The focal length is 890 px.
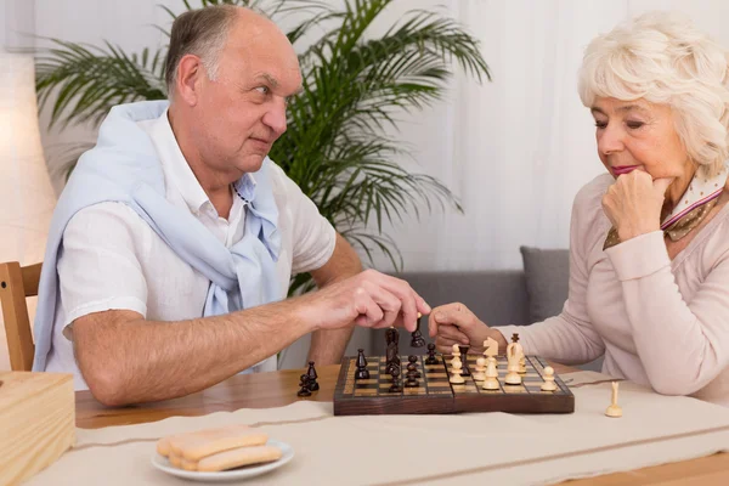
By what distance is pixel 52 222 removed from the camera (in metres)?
1.91

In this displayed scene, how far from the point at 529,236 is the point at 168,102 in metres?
2.65

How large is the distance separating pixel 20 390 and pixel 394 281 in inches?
29.1

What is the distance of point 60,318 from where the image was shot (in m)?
1.99

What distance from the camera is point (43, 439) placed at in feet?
3.84

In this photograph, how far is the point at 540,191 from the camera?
178 inches

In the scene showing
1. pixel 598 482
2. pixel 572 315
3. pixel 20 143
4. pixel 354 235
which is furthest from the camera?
pixel 354 235

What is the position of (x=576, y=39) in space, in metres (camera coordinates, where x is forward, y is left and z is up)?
(4.53, -1.08, 1.04)

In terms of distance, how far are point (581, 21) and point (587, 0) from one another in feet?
0.36

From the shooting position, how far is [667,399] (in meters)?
1.62

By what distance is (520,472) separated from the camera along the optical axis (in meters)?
1.17

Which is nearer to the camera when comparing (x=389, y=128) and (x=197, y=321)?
(x=197, y=321)

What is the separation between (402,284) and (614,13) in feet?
11.0

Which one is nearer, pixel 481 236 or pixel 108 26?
pixel 108 26

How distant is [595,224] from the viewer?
7.33 feet

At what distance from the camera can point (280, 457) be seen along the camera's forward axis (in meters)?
1.15

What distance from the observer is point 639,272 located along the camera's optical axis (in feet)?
5.80

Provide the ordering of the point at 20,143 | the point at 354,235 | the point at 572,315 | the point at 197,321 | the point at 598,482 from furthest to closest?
the point at 354,235, the point at 20,143, the point at 572,315, the point at 197,321, the point at 598,482

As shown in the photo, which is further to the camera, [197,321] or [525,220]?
[525,220]

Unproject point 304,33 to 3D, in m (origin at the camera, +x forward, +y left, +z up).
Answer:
(3.71, 0.25, 0.87)

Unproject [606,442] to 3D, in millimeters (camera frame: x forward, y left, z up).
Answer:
(1301, -355, -292)

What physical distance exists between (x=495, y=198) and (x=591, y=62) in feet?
8.26

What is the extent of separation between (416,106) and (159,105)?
1.86 meters
